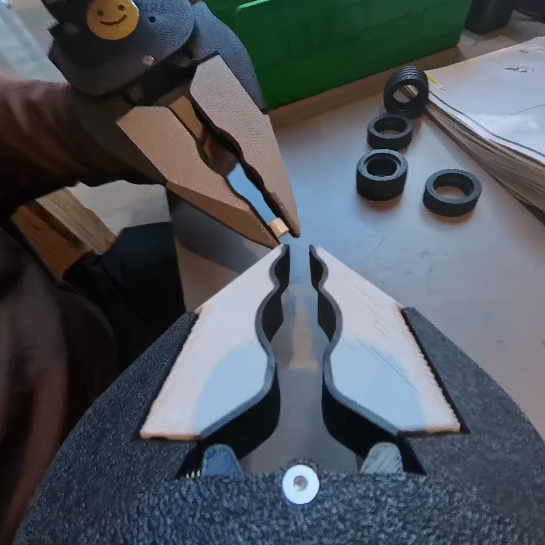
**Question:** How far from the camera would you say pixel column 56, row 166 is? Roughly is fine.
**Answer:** 30 cm, roughly.

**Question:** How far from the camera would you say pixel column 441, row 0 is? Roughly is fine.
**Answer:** 34 cm, roughly.

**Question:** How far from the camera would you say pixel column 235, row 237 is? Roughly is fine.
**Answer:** 28 cm, roughly.

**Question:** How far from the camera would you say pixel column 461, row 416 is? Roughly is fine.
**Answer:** 6 cm, roughly.

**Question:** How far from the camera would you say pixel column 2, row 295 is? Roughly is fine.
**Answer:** 26 cm, roughly.

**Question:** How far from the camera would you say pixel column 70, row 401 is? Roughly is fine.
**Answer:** 25 cm, roughly.

